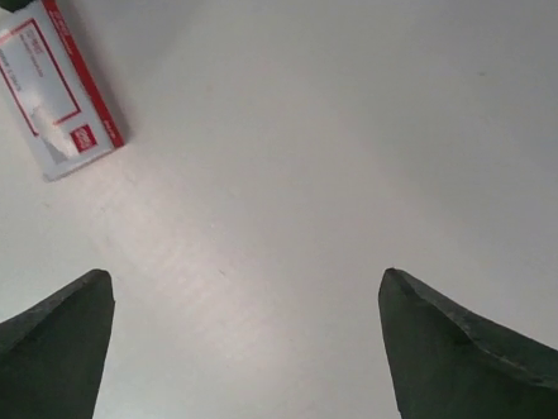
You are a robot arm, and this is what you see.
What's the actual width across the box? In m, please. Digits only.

0.040

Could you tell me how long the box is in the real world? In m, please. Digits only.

0.070

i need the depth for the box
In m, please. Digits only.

0.235

